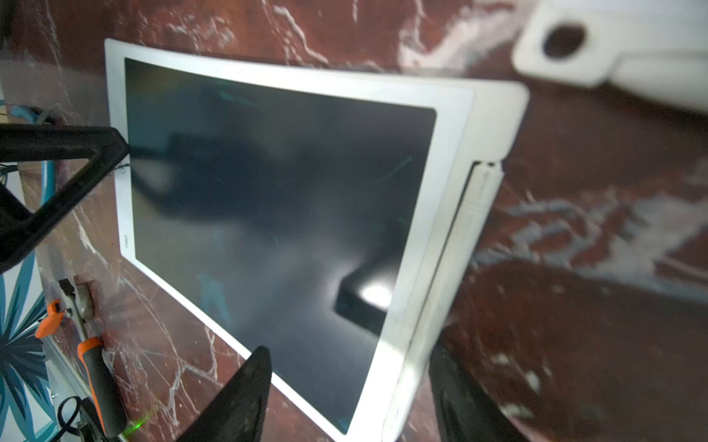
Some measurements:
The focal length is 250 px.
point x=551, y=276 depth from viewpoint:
7.5cm
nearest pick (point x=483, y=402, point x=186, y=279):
point x=483, y=402
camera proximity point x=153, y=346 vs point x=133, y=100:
point x=133, y=100
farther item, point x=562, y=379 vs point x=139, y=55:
point x=139, y=55
